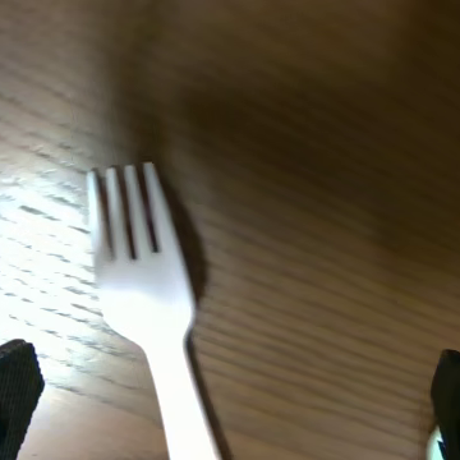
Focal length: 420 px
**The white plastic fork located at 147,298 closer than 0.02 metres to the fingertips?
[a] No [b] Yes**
[a]

